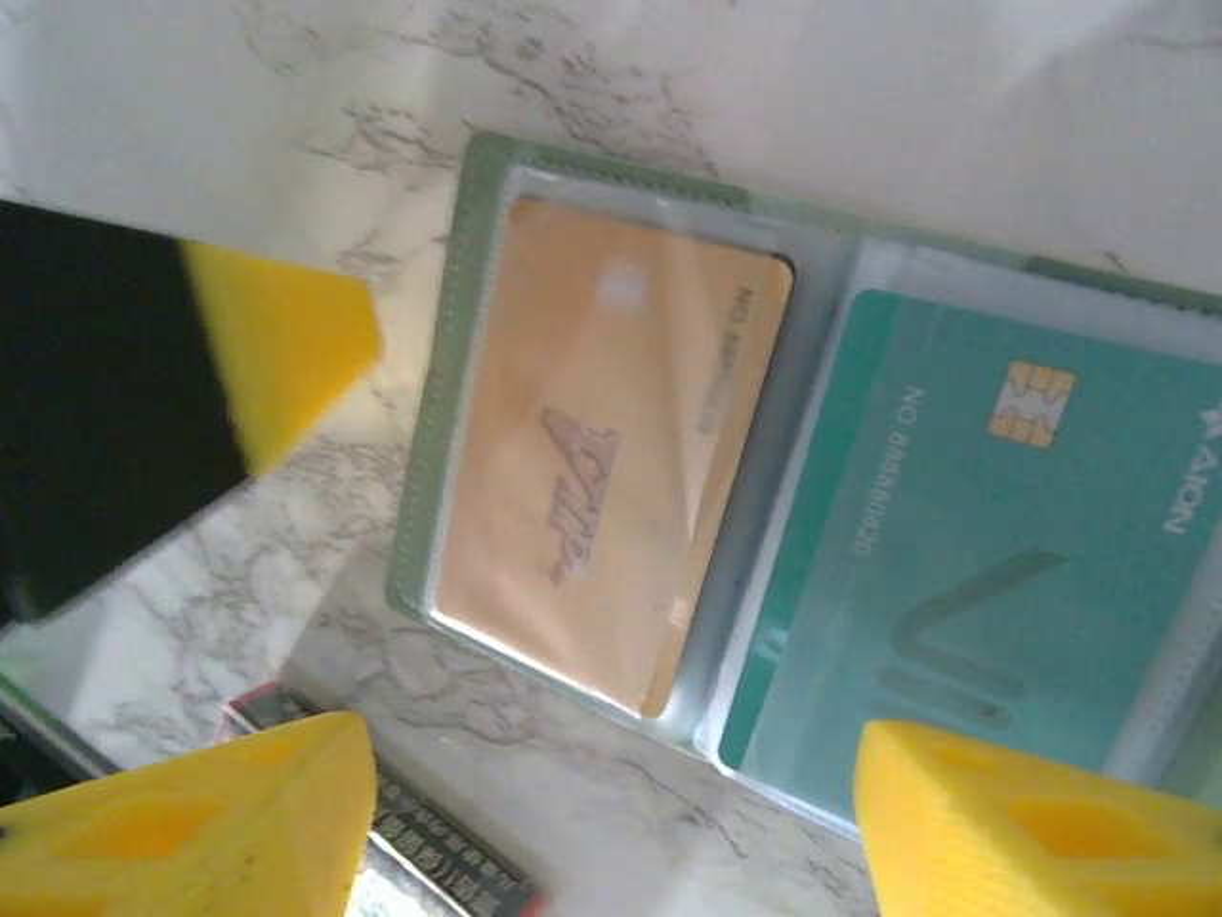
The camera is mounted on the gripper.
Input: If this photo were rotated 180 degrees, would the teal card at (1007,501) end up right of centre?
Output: no
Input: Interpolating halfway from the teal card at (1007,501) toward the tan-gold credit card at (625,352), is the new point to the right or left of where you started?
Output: left
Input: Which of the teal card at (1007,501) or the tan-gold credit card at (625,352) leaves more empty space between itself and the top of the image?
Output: the teal card
